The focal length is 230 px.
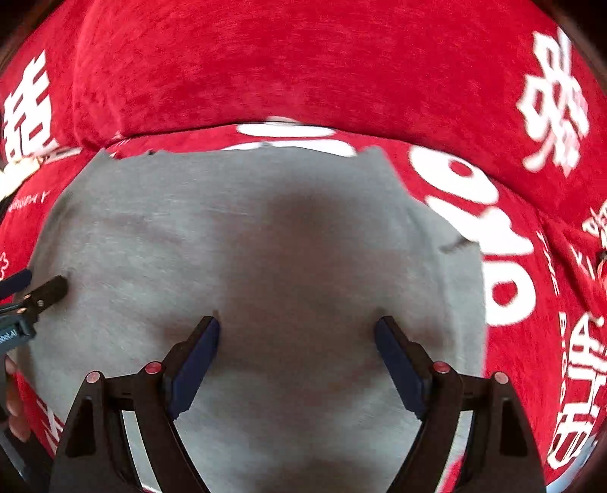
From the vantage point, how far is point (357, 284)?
0.407ft

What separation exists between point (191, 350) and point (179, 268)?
6.0 centimetres

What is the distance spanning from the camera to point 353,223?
139 mm

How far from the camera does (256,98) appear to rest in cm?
19.5

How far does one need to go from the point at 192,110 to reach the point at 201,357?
0.25m

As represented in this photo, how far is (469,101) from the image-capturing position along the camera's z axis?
0.14 meters

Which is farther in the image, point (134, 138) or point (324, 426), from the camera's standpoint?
point (134, 138)

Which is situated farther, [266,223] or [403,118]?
[403,118]

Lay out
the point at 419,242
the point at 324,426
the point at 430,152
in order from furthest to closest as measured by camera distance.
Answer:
1. the point at 430,152
2. the point at 419,242
3. the point at 324,426

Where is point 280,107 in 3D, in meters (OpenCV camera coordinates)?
(-0.019, -0.153, 0.201)

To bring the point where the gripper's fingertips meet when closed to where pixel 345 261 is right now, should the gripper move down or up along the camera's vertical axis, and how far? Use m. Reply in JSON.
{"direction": "up", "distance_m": 0.034}

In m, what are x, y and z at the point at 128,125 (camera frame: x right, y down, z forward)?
(-0.228, -0.177, 0.209)

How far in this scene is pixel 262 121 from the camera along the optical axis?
8.40 inches

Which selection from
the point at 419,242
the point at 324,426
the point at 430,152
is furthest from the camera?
the point at 430,152

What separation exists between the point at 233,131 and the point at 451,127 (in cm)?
22.4

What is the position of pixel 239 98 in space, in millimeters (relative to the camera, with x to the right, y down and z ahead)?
(-63, -166, 195)

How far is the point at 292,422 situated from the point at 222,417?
3.5 centimetres

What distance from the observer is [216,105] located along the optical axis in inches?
7.99

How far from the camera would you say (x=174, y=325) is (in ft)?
0.37

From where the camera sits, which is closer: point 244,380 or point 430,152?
point 244,380

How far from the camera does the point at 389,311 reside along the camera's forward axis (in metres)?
0.12

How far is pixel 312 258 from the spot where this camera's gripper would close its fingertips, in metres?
0.04

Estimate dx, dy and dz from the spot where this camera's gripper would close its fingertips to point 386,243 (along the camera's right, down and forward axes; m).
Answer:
(0.050, -0.045, 0.002)

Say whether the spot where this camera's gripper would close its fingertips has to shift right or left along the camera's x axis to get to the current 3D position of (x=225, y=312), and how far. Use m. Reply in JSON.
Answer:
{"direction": "left", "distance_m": 0.040}

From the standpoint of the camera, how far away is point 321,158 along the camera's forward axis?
0.521ft

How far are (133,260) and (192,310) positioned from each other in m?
0.06

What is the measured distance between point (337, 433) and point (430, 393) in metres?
0.06
